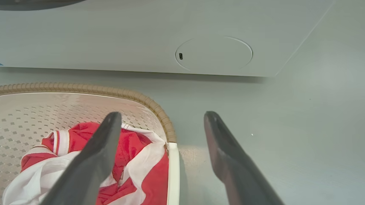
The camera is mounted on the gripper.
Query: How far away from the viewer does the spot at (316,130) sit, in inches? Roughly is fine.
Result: About 12 in.
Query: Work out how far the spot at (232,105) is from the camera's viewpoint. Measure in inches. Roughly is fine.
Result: The spot at (232,105) sits about 14 in away.
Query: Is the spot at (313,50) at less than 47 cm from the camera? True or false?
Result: true
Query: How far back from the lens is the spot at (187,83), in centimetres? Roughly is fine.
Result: That's 37 cm.
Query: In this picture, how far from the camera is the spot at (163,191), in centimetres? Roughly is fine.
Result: 25 cm or so.
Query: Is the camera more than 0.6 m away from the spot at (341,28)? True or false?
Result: false
